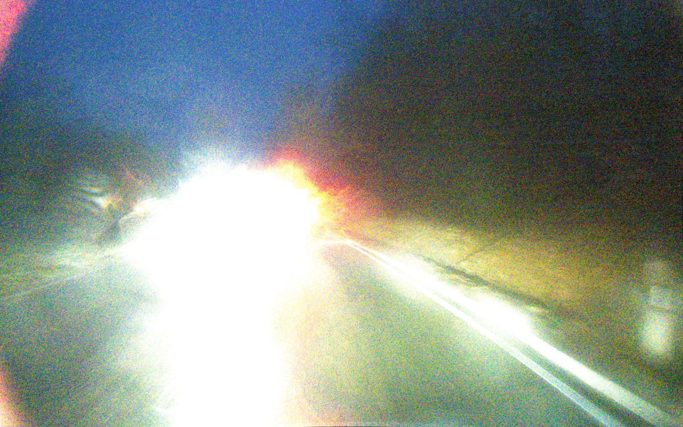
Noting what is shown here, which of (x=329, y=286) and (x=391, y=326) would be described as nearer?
(x=391, y=326)

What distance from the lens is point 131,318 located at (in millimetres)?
8023

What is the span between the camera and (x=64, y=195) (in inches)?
2712

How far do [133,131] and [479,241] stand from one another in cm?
4975

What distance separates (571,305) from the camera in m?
8.88

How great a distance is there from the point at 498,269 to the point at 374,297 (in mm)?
3718

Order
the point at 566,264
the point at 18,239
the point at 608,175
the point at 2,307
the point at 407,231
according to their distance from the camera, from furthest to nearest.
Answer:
the point at 407,231 > the point at 18,239 > the point at 608,175 > the point at 566,264 > the point at 2,307

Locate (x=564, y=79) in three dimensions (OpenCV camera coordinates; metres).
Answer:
(5.90, -3.38, 15.61)

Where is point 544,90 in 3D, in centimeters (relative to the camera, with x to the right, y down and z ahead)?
(644, -371, 1873)

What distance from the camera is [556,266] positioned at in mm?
10492

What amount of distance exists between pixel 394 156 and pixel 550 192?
20.7m

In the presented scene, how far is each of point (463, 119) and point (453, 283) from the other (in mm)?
14309

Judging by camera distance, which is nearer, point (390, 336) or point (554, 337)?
point (554, 337)

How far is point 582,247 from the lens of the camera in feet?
35.2

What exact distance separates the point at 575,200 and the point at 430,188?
1634 cm

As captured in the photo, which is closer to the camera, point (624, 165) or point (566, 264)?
point (566, 264)

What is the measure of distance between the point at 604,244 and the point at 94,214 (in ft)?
114

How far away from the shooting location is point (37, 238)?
67.6 feet

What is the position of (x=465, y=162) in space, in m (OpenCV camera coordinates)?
(5.27, -2.04, 25.53)

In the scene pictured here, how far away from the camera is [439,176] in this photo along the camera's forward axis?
91.7ft

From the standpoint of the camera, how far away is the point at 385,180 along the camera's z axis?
41.2 metres

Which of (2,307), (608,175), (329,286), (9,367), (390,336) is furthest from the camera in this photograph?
(608,175)

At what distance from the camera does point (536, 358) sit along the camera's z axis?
640 cm
